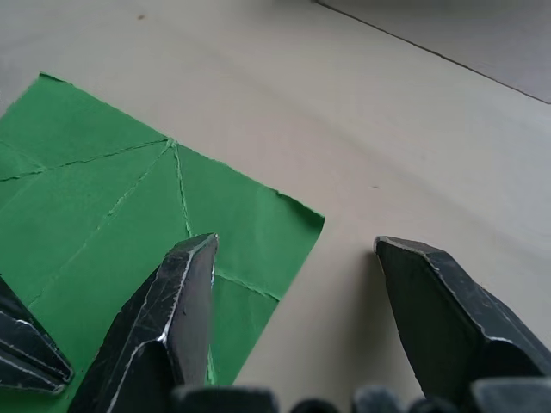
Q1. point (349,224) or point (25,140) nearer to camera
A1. point (349,224)

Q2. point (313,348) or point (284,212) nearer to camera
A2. point (313,348)

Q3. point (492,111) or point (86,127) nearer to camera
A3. point (492,111)

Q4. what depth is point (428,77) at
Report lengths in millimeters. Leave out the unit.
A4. 133

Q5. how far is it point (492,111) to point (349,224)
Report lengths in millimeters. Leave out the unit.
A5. 71

